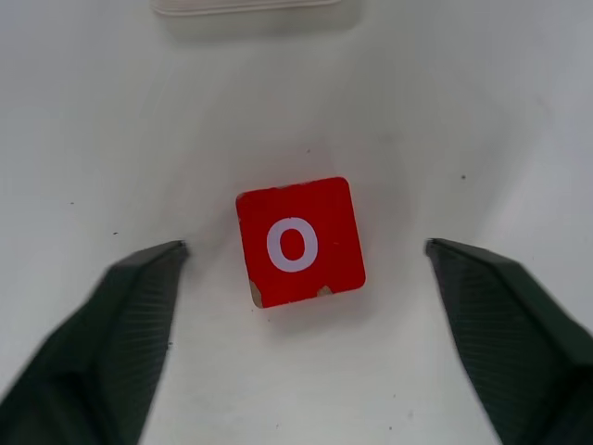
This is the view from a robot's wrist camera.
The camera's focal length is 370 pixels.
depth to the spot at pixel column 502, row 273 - 7.1 centimeters
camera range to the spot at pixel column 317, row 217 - 9.8 centimeters
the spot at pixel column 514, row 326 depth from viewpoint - 6.7 centimeters
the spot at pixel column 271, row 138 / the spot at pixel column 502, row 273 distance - 7.3 centimeters
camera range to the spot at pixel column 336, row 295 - 11.0 centimeters
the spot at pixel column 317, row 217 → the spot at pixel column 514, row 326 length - 5.1 centimeters
